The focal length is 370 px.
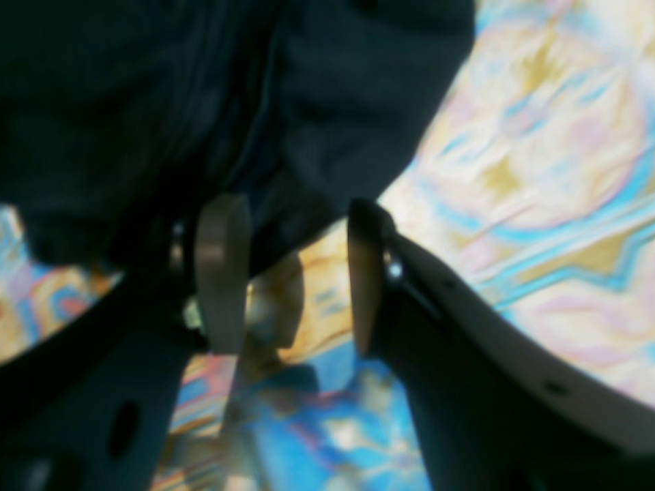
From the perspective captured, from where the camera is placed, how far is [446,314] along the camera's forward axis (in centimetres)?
7.2

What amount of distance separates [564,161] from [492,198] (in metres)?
0.026

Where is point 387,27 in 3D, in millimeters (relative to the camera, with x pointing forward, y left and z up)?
(135, -21, 77)

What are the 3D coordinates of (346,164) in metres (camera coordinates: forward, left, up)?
(0.131, -0.006, 0.028)

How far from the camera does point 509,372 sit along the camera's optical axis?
0.191 feet

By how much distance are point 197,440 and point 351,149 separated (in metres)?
0.122

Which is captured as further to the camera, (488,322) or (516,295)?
(516,295)

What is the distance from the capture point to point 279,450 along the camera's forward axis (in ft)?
0.442

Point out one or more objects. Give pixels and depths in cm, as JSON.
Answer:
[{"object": "table", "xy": [570, 205], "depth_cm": 13.4}]

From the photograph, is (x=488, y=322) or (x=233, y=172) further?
(x=233, y=172)

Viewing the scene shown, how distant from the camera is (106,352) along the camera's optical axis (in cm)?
5.8

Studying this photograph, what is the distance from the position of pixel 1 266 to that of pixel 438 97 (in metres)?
0.193

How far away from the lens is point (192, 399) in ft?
0.458

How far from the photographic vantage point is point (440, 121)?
13.9cm

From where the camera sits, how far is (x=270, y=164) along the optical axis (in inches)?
5.20

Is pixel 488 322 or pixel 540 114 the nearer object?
pixel 488 322

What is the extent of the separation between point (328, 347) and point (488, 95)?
108mm

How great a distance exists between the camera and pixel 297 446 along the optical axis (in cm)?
13.4
